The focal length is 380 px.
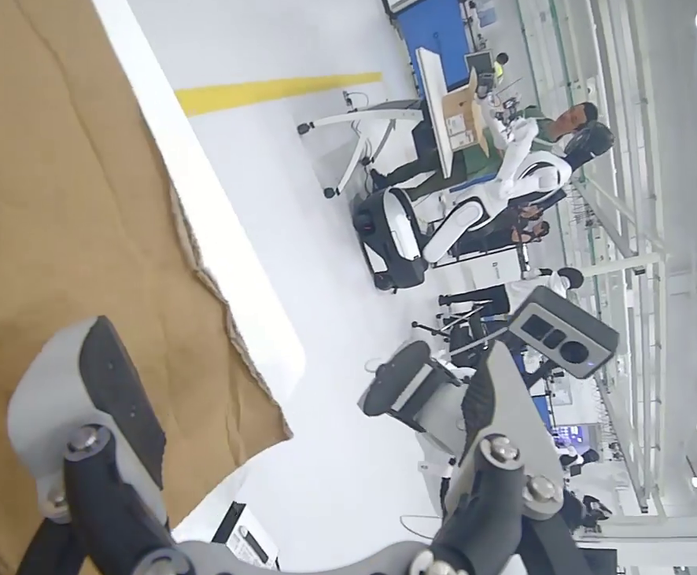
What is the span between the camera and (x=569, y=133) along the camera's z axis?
2678 mm

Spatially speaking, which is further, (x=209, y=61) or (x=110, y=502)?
(x=209, y=61)

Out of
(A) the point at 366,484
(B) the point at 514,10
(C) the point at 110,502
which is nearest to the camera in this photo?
(C) the point at 110,502

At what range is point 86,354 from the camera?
0.083m

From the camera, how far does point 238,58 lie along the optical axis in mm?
1883

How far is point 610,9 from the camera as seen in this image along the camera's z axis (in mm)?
4950

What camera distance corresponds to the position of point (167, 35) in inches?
57.98

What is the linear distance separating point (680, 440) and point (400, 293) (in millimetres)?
5516

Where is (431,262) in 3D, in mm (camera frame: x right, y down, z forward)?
(606, -179, 2898)

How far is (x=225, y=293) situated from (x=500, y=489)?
437mm

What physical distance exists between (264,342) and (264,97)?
74.06 inches

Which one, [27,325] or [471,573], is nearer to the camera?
[471,573]

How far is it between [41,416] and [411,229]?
2.756 metres

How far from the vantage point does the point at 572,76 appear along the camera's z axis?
5435mm

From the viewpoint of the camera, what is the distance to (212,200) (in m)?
0.485

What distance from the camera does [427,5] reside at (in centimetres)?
470.8

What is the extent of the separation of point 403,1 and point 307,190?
3.879 metres

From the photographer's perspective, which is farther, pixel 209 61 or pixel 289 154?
pixel 289 154

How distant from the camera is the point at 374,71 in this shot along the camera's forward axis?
3903 mm

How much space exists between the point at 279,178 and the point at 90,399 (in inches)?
79.94

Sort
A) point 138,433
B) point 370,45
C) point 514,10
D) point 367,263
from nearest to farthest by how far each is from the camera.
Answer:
1. point 138,433
2. point 367,263
3. point 370,45
4. point 514,10

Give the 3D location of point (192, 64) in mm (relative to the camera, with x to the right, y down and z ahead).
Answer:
(-650, -935, 1566)

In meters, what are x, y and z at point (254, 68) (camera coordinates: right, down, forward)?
(-0.491, -1.144, 2.003)
